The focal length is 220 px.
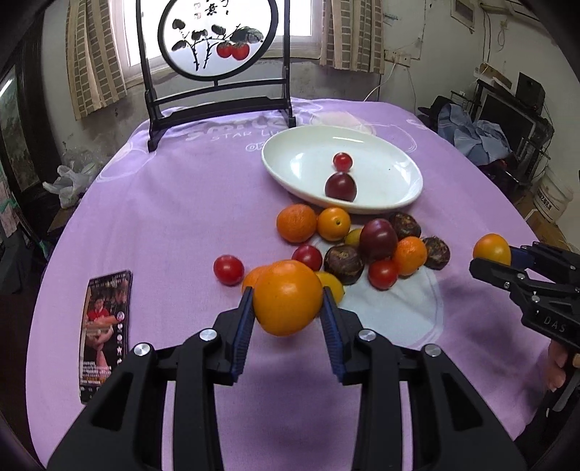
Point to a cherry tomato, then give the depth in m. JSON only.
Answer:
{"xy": [343, 161], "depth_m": 0.321}

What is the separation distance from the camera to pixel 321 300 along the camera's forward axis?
107 mm

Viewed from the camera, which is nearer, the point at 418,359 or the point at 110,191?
the point at 418,359

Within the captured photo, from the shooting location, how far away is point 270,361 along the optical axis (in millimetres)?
165

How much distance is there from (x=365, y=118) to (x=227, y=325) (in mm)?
599

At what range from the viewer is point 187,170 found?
346 mm

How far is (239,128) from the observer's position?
455 millimetres

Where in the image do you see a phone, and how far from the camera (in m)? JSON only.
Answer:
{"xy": [105, 333], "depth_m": 0.155}

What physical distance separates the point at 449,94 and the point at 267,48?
1.418 metres

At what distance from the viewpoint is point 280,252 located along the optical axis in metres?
0.241

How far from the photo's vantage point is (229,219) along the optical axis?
273 millimetres

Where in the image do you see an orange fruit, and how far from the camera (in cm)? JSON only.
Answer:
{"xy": [286, 303], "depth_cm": 9.7}

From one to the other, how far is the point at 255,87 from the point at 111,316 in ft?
3.803

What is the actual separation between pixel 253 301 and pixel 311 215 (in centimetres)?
15.1

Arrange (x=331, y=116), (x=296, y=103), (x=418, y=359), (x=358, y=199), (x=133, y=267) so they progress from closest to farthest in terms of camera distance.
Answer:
1. (x=418, y=359)
2. (x=133, y=267)
3. (x=358, y=199)
4. (x=331, y=116)
5. (x=296, y=103)

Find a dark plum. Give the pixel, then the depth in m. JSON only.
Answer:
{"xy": [340, 187], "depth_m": 0.256}

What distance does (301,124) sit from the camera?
481mm

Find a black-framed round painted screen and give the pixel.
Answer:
(217, 39)

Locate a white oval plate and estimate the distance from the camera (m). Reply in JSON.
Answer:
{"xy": [395, 152], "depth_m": 0.356}

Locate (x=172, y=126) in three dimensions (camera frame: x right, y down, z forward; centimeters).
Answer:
(-32.4, -31.9, 51.7)

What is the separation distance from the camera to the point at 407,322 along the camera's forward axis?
0.595 feet

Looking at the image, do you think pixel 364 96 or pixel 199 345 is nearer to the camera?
pixel 199 345

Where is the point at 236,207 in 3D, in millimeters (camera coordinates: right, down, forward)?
(-66, -41, 286)
